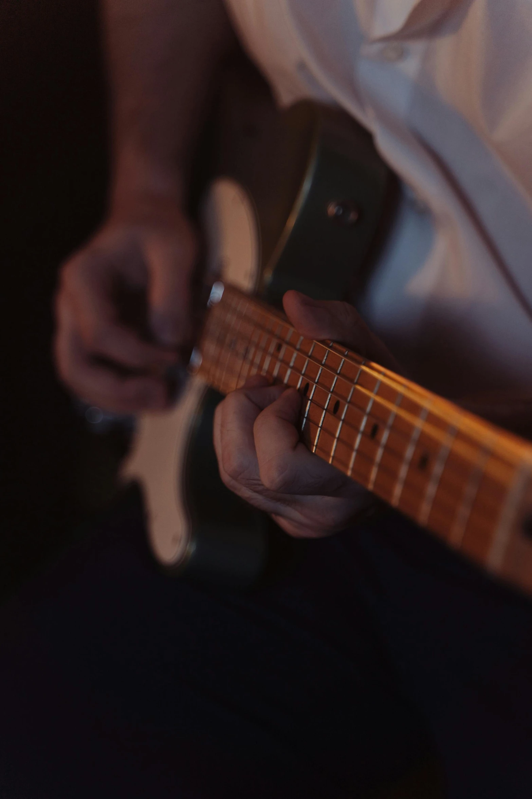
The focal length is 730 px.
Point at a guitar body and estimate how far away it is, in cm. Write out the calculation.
Position in the image: (266, 252)
Opposite edges: (183, 571), (310, 104)
Size in pixels = sqrt((310 - 183)**2 + (571 - 104)**2) = 484 px
Actual size ~ 33.9 cm
Depth = focal length * actual size / size in pixels = 730 * 33.9 / 484 = 51.1 cm
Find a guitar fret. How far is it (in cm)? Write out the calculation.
Position in the image: (408, 457)
Opposite edges: (393, 506), (426, 405)
Size in pixels = sqrt((426 - 393)**2 + (506 - 405)**2) = 106 px
Actual size ~ 4.0 cm
Depth = focal length * actual size / size in pixels = 730 * 4.0 / 106 = 27.5 cm
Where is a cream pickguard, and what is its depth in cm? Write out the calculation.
Position in the image: (179, 421)
Opposite edges: (157, 558), (240, 188)
Size in pixels = sqrt((240 - 157)**2 + (558 - 188)**2) = 379 px
Actual size ~ 28.6 cm
Depth = focal length * actual size / size in pixels = 730 * 28.6 / 379 = 55.1 cm
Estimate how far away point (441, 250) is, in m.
0.448
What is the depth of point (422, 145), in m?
0.428
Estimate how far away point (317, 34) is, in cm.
44.3
